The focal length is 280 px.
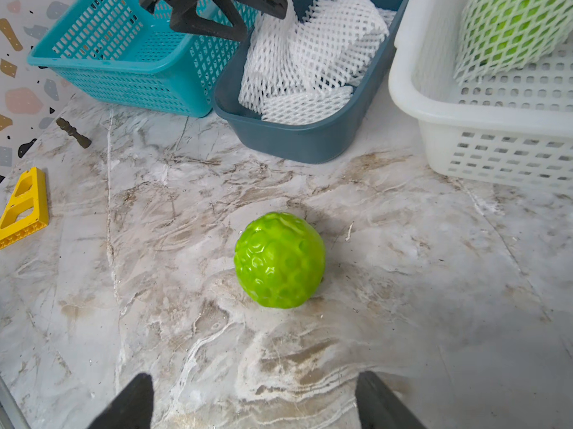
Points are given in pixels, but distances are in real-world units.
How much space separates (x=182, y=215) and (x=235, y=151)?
99 mm

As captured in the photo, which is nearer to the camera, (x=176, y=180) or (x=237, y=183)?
(x=237, y=183)

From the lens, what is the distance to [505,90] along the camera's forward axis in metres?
0.29

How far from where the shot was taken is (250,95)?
339 millimetres

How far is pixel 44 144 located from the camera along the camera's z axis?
49.0 centimetres

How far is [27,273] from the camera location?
0.35 meters

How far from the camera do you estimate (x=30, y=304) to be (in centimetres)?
32.2

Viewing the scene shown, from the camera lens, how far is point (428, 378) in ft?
0.67

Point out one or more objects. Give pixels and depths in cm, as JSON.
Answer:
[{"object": "small brown peg", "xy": [73, 132], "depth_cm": 42.3}, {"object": "bare green custard apple", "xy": [279, 260], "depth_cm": 20.1}]

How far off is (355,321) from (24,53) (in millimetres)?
747

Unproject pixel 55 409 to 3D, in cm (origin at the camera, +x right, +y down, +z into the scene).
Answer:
(-23.4, 18.5, 25.2)

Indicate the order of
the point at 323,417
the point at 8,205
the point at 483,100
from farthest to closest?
the point at 8,205 → the point at 483,100 → the point at 323,417

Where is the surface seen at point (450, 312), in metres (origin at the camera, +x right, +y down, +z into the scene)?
(0.120, 0.068, 0.221)

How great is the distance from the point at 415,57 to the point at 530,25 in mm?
123

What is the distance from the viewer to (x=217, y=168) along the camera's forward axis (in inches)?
13.67

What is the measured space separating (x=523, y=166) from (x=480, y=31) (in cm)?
13.3

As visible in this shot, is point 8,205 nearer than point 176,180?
No

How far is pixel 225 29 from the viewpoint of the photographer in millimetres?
275
